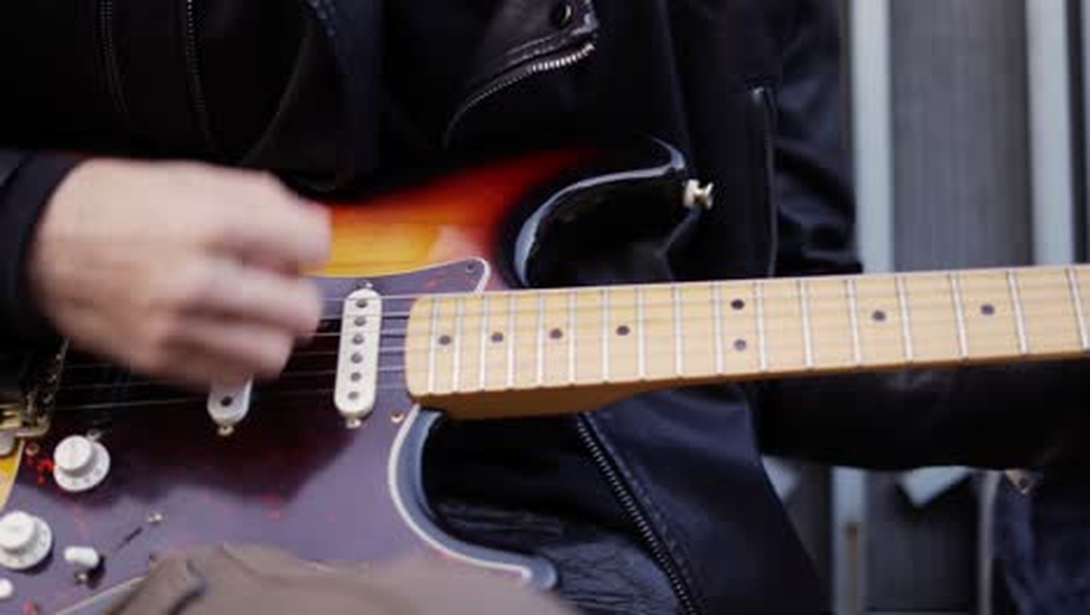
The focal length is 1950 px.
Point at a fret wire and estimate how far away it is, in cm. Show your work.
Position in the image: (604, 334)
Edges: (604, 287), (604, 380)
Size in the image = 380 − 287 = 93 px
Physical size ≈ 5.4 cm
Distance from the camera = focal length × physical size ÷ size in the image = 1950 × 5.4 ÷ 93 = 113.2 cm
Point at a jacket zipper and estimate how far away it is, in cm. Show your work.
Position in the image: (515, 80)
Edges: (443, 136), (592, 40)
Size in the image = √((592 − 443)² + (136 − 40)²) = 177 px
Physical size ≈ 10.9 cm
Distance from the camera = focal length × physical size ÷ size in the image = 1950 × 10.9 ÷ 177 = 120.1 cm
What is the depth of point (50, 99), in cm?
122.6
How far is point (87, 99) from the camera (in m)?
1.23
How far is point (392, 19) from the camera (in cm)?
125.5
